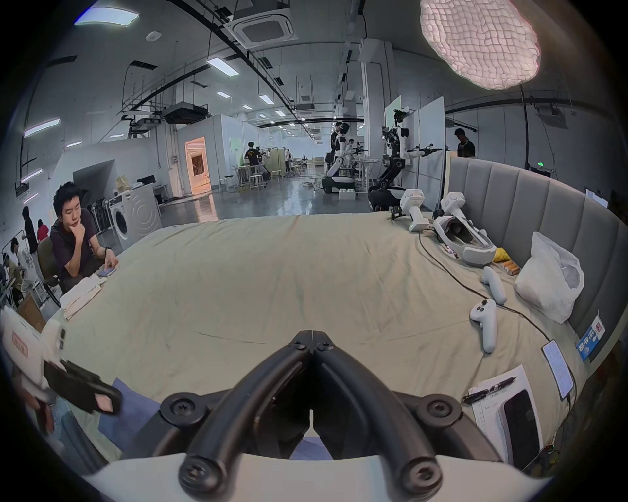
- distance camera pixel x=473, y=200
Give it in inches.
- about 26.0 in
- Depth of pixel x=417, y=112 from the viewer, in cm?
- about 237.1 cm
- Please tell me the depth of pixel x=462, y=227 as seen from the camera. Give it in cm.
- about 63.8 cm
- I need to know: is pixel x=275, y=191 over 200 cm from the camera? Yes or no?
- yes
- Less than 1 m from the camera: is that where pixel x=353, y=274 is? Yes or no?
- yes
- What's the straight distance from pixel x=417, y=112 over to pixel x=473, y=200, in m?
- about 3.021 m
